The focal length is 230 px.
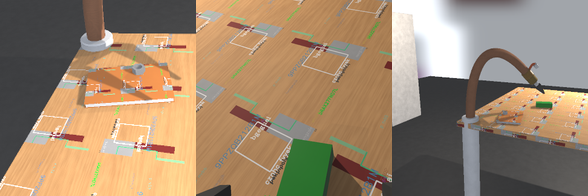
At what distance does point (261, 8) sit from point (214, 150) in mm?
337

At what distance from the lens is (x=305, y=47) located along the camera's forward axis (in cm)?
39.5

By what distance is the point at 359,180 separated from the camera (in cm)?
24.3

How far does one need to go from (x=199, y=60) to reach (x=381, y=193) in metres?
0.370

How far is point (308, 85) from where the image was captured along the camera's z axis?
341 millimetres

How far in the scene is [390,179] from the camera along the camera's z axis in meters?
0.238

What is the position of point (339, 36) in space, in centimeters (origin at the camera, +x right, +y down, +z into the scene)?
(7.9, -10.6, 39.5)

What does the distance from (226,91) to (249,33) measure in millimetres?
147

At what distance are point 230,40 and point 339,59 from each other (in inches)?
8.73

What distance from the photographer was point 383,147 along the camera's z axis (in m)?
0.261

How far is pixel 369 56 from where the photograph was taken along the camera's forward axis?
35.2 cm

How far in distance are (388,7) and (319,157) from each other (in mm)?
329

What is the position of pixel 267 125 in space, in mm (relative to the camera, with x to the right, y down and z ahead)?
(-36, 38, 310)

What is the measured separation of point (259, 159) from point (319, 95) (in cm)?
11.9

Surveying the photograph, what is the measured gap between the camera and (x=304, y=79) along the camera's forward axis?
0.350 m

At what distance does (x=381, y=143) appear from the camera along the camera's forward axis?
264 mm

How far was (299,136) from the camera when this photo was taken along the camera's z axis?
0.954 feet

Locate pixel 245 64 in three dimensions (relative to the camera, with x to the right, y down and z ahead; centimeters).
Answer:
(-8.3, -5.8, 39.8)
